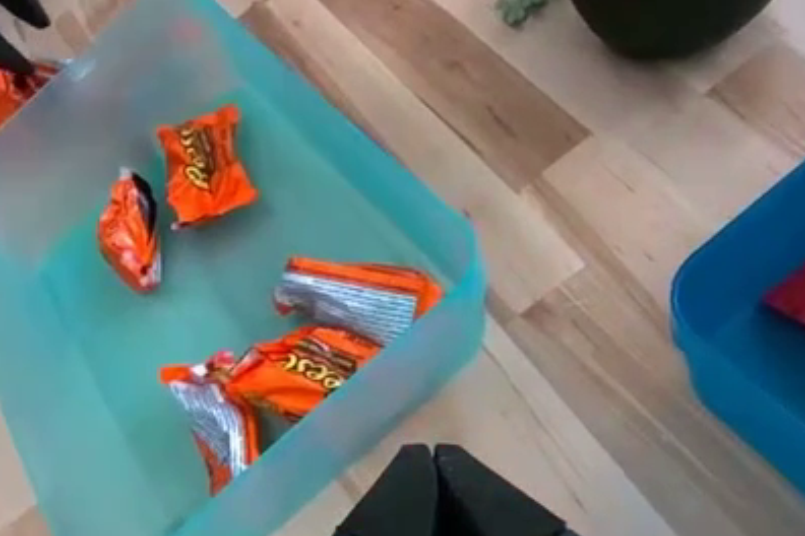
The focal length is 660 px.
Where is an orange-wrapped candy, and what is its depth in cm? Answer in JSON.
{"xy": [208, 187], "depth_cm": 34.0}
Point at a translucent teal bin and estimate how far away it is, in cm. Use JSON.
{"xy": [76, 338], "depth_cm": 36.1}
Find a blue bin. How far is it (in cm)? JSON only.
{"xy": [791, 419], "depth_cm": 17.4}
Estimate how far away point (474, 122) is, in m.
0.321
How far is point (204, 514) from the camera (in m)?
0.232
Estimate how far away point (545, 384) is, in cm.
26.4
